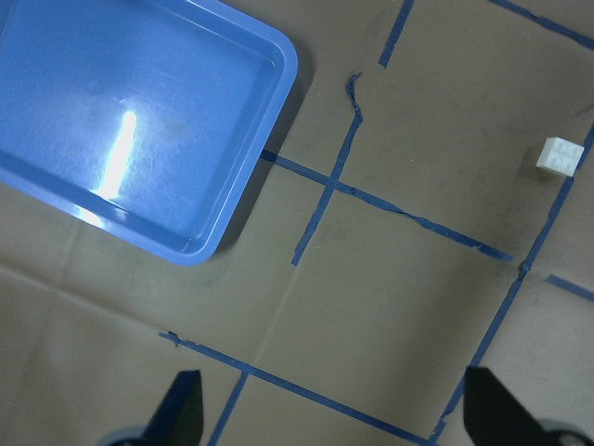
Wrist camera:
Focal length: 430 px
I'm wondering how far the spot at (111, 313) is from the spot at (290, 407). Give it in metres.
Around 0.239 m, point to point.
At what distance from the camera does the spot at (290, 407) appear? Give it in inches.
Somewhere near 20.3 in.
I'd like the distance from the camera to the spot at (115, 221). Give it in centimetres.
About 46.4 cm.
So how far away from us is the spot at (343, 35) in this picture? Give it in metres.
Approximately 0.457 m.
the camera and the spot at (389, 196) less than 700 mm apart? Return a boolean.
true
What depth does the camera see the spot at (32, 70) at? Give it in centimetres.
That's 47.0 cm.
